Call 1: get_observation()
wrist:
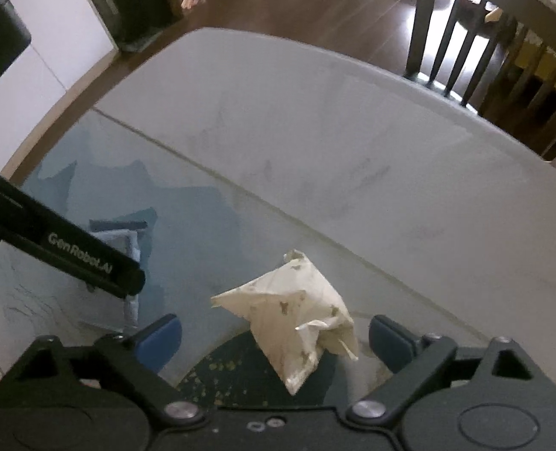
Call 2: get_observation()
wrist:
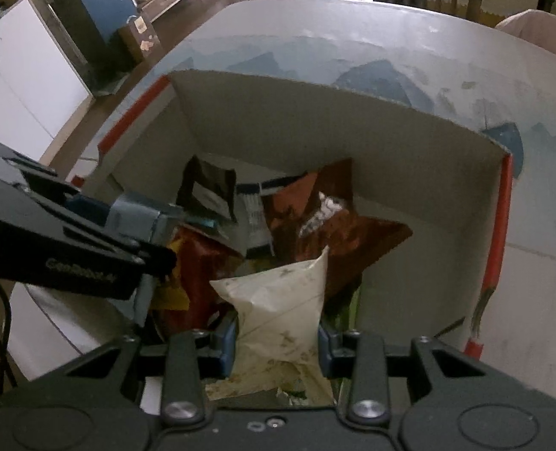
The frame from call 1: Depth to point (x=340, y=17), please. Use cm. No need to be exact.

157 centimetres

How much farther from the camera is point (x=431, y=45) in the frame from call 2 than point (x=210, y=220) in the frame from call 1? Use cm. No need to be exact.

14 centimetres

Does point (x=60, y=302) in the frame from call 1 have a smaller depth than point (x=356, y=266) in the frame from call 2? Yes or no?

No

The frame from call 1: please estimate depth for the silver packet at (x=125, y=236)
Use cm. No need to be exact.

23 centimetres

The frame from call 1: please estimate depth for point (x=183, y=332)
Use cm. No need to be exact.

21 centimetres

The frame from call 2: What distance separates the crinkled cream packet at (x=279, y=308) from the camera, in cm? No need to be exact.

13 centimetres

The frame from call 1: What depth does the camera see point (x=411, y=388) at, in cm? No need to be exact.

6 centimetres

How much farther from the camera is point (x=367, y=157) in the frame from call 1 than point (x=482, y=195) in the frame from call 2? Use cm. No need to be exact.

6 centimetres

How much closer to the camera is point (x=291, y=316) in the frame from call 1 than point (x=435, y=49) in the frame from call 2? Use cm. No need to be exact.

25 centimetres

